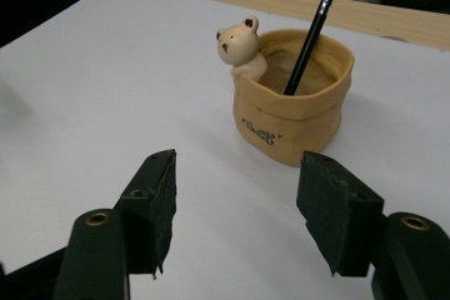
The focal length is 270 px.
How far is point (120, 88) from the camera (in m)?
0.339
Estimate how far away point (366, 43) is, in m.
0.287
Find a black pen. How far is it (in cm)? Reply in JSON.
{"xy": [316, 25], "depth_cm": 18.1}
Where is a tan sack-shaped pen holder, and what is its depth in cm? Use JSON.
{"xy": [288, 124], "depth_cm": 17.9}
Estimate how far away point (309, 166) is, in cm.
9.2
